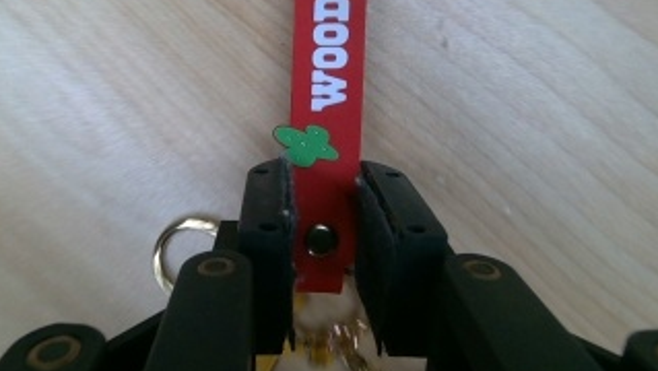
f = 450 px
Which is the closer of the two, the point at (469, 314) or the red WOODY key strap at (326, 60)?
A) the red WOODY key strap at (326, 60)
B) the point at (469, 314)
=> B) the point at (469, 314)
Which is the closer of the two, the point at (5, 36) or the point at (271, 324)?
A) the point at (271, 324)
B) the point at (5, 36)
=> A) the point at (271, 324)
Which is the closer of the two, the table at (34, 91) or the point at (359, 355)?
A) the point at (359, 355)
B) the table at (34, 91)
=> B) the table at (34, 91)
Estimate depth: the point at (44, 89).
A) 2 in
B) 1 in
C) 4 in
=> C) 4 in
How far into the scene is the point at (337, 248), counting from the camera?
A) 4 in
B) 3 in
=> A) 4 in
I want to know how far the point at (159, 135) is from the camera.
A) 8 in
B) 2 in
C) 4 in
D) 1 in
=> C) 4 in
